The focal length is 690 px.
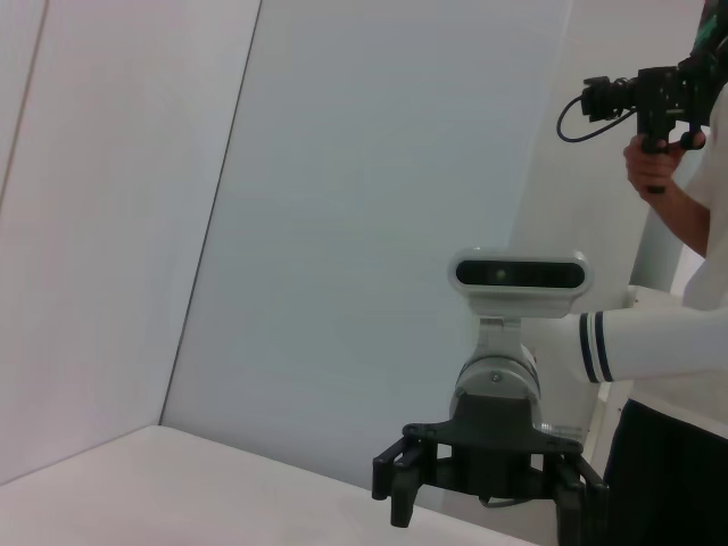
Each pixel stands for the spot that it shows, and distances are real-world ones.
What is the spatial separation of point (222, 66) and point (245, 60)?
6.3 cm

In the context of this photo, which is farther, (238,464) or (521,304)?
(238,464)

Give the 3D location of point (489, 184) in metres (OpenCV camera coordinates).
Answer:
(0.163, -0.112, 0.850)

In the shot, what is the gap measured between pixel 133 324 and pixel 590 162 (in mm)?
1278

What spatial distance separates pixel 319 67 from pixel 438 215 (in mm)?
242

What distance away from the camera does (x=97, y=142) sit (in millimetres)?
641

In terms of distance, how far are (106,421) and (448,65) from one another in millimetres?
584

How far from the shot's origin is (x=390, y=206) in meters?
0.866

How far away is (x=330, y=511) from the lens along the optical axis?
76.7 centimetres

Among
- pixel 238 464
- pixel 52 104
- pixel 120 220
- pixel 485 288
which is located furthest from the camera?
pixel 238 464

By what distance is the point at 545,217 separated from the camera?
172.7cm

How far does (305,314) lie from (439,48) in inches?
14.62

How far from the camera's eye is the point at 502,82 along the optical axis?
33.49 inches

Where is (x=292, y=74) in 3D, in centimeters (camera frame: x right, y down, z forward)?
(-8.1, -25.7, 88.7)

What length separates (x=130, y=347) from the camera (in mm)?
794

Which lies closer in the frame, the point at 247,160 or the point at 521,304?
the point at 521,304

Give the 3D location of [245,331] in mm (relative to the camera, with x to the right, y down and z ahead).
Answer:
(-143, 72, 893)

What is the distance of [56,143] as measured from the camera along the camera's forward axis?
1.924 feet

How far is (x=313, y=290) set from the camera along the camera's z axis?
34.59 inches

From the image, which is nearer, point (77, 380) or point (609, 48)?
point (77, 380)

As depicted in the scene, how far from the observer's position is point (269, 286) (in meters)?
0.889

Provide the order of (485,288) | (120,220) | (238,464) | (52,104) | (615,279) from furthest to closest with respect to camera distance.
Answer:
(615,279) > (238,464) > (120,220) > (52,104) > (485,288)

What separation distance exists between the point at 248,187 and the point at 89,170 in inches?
10.86
